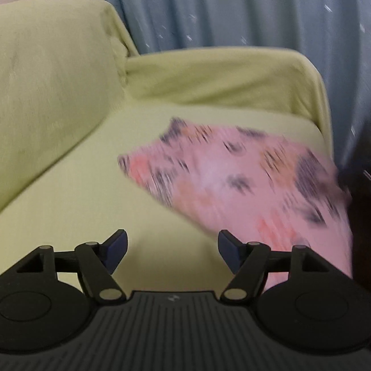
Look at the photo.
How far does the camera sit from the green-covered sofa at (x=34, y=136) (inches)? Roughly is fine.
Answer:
Approximately 13 inches.
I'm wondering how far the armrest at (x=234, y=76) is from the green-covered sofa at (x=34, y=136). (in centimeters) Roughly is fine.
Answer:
Approximately 50 centimeters.
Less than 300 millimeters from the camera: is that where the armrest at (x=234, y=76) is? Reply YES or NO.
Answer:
NO.
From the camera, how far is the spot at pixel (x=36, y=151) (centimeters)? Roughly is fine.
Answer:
Approximately 35 centimeters.
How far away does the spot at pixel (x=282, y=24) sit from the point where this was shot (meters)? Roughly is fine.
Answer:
Approximately 0.48 meters.
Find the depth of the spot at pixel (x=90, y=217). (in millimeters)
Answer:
Approximately 264 millimeters.
